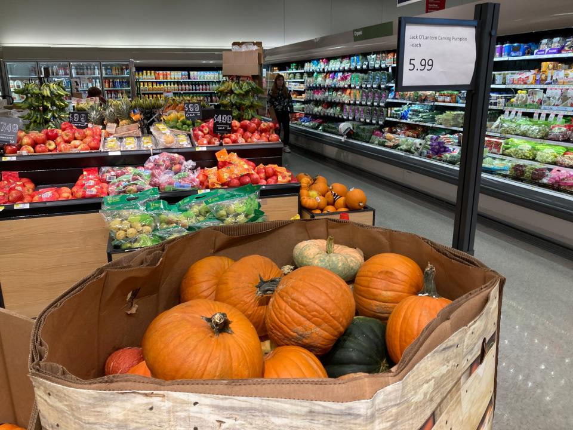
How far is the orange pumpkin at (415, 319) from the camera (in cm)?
110.4
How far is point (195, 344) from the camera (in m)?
0.974
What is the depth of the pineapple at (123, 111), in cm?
514.8
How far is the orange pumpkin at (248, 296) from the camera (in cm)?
126.6
